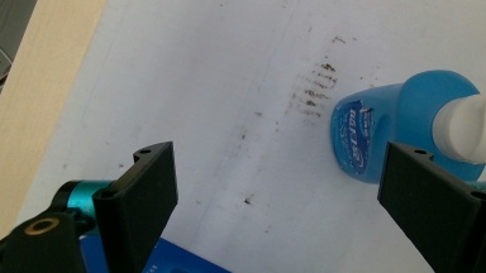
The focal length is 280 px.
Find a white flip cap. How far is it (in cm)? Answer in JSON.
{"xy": [476, 123], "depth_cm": 12.1}
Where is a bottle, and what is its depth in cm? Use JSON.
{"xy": [430, 113], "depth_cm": 14.6}
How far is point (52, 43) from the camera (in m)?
0.326
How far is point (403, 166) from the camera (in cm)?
9.0
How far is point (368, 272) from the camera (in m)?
0.327
